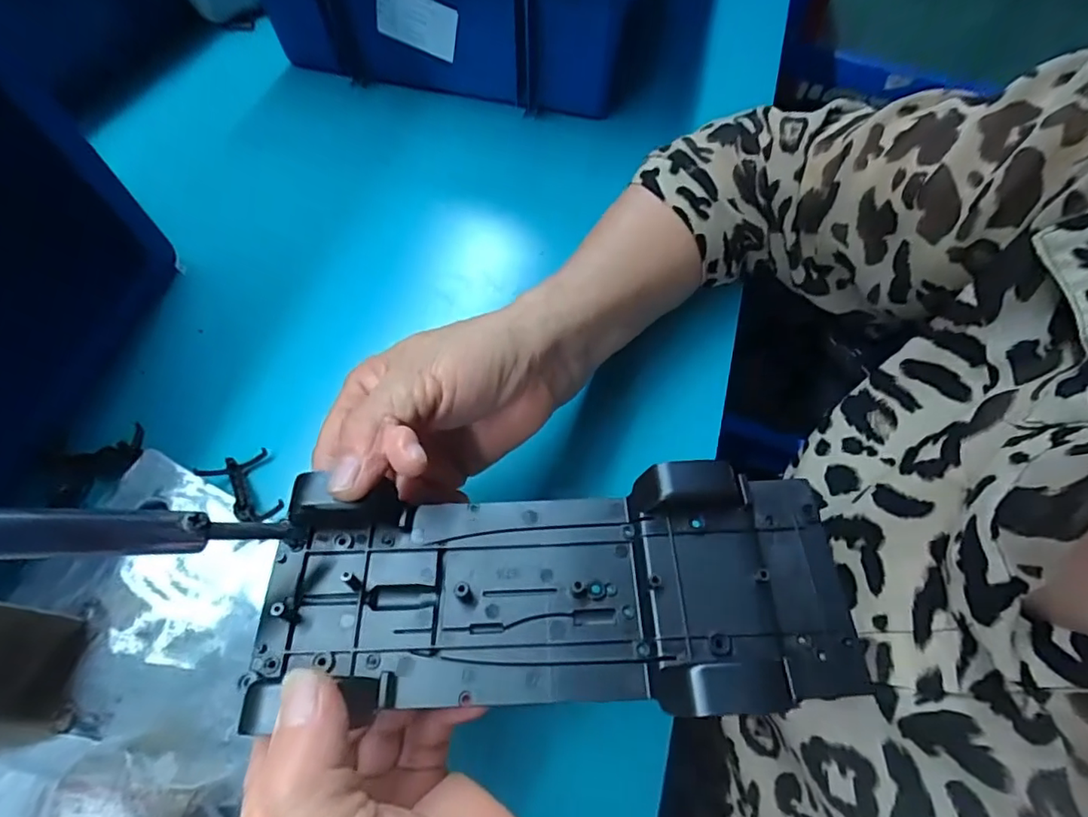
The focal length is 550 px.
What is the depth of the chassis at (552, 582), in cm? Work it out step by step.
Opposite edges: (263, 606), (841, 582)
Actual size ~ 19.7 cm
Size in pixels = sqrt((841 - 263)**2 + (606 - 582)**2) = 578 px
Distance from the camera = focal length * actual size / size in pixels = 550 * 19.7 / 578 = 18.7 cm
